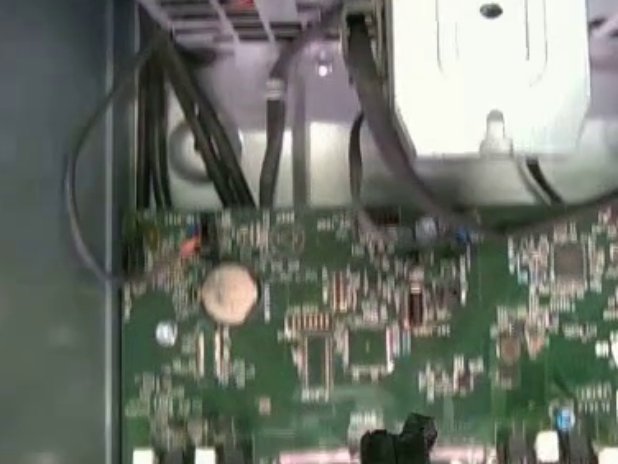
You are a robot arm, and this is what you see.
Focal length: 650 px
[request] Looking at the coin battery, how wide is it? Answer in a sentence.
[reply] The estimated width of the coin battery is 21 mm.
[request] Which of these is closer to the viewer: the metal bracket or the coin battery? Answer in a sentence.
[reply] Between the coin battery and the metal bracket, the nearer to the camera turns out to be the metal bracket.
